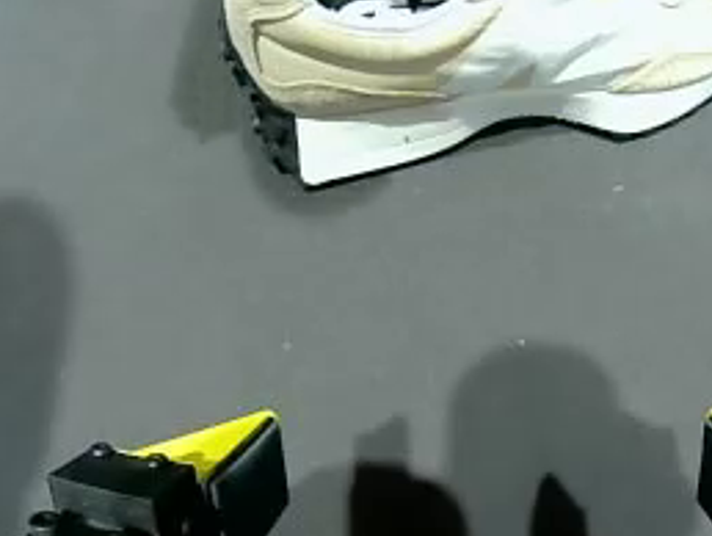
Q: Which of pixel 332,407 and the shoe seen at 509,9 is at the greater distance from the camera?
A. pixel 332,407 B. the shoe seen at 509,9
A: A.
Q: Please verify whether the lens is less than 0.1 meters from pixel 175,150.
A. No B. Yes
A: A.
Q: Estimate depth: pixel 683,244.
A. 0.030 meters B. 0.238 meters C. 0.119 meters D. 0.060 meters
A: B.
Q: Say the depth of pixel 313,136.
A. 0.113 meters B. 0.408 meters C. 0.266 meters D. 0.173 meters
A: C.
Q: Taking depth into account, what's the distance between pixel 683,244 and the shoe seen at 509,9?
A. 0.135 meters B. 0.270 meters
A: A.
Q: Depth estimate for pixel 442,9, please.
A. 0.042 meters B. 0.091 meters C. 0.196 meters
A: C.
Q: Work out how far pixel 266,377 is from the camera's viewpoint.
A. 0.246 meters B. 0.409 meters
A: A.
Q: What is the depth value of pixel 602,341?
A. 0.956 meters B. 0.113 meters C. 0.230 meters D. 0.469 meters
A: C.
